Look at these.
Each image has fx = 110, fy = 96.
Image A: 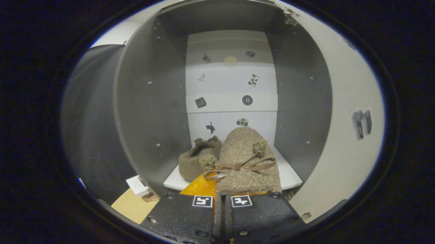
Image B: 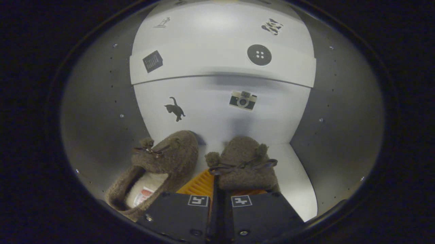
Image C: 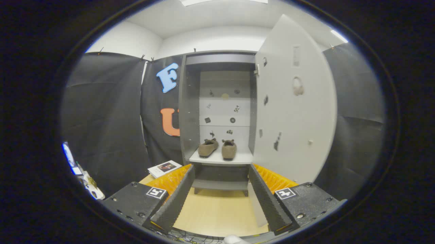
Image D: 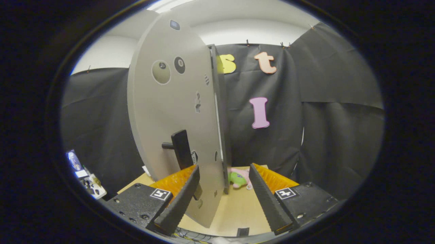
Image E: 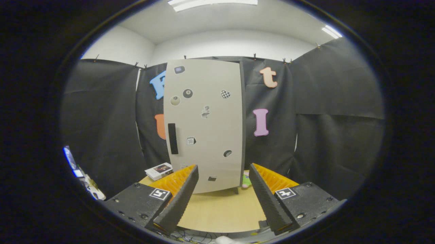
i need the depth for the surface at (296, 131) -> 103.8 cm
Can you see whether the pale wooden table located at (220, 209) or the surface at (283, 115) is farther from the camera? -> The surface at (283, 115)
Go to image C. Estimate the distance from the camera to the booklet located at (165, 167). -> 76.8 cm
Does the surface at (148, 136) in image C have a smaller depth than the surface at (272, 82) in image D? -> No
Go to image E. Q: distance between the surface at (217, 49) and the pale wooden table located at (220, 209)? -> 169.2 cm
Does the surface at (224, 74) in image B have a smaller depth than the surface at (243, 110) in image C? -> Yes
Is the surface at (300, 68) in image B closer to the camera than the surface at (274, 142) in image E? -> Yes
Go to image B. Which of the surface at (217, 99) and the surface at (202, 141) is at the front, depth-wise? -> The surface at (217, 99)
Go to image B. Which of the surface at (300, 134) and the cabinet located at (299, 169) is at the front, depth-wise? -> The cabinet located at (299, 169)
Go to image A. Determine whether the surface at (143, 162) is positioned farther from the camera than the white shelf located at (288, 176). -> No
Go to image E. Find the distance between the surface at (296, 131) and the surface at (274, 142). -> 29.9 cm
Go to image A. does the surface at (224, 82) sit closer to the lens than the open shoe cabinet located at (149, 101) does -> No
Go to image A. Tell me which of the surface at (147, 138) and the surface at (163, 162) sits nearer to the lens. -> The surface at (147, 138)
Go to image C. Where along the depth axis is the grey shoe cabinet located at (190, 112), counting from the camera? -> 62.3 cm
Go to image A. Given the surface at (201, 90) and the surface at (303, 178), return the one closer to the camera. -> The surface at (303, 178)
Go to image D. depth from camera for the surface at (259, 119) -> 94.9 cm
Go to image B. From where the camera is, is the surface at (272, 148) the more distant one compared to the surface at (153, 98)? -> Yes
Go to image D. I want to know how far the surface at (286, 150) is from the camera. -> 96.2 cm
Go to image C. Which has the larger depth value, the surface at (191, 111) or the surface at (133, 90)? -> The surface at (133, 90)
